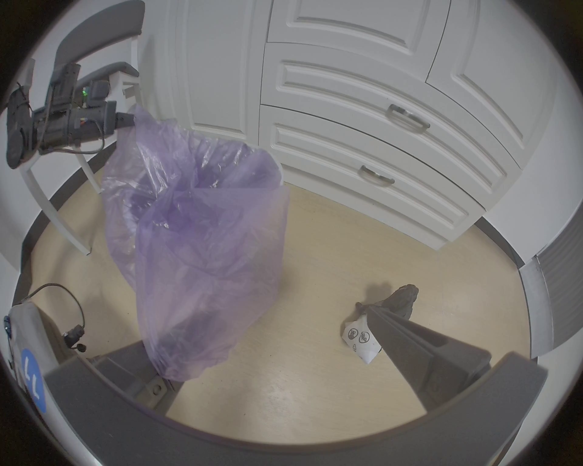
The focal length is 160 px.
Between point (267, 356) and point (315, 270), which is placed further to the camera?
point (315, 270)

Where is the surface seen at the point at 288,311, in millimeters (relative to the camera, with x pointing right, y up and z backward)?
(-6, -172, -325)

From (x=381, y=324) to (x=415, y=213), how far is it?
52.7cm

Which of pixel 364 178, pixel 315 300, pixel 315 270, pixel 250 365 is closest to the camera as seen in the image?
pixel 250 365

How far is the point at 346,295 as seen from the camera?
1.197 feet

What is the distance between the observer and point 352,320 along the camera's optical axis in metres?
0.329

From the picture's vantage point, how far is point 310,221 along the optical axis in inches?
19.20

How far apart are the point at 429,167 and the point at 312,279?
0.441 m

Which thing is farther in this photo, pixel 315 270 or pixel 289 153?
pixel 289 153

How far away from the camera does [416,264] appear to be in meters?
0.456

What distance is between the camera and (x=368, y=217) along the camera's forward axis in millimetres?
543

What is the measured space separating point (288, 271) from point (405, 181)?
0.424m

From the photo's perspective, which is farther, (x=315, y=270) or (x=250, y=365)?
(x=315, y=270)

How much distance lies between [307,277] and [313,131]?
402 millimetres

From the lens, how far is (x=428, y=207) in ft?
1.319

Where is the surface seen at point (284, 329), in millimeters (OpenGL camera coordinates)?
(-15, -204, -301)

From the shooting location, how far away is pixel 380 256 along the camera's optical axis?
45.1 centimetres

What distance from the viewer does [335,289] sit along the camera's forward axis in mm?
370

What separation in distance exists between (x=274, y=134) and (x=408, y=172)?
420 millimetres

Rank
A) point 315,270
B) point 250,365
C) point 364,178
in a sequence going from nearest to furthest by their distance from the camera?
1. point 250,365
2. point 315,270
3. point 364,178

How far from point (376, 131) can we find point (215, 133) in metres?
0.567

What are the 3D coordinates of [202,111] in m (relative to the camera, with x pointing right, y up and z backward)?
(-0.339, 0.468, -0.455)

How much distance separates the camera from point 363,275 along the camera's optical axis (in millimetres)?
405
